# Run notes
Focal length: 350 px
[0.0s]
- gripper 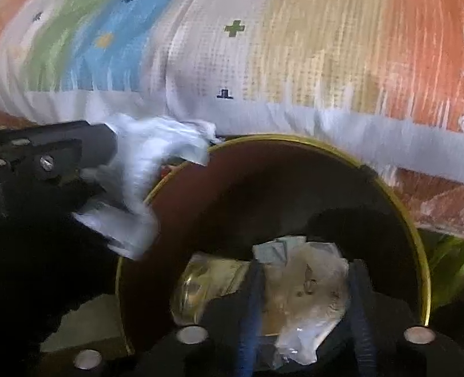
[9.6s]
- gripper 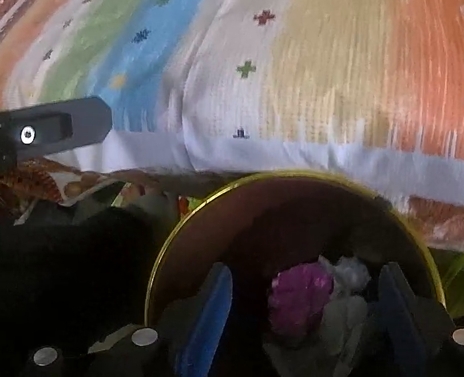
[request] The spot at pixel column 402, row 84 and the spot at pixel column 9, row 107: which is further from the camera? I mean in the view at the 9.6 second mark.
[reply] The spot at pixel column 9, row 107.
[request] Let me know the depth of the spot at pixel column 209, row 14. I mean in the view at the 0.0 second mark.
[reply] Approx. 27.2 centimetres.
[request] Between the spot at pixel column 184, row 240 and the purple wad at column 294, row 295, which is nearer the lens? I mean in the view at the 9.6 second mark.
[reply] The spot at pixel column 184, row 240.
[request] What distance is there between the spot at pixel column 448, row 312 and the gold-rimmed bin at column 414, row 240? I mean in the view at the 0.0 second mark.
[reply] Approx. 15.0 centimetres.
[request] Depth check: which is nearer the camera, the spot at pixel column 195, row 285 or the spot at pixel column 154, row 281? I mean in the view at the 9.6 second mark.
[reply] The spot at pixel column 154, row 281.
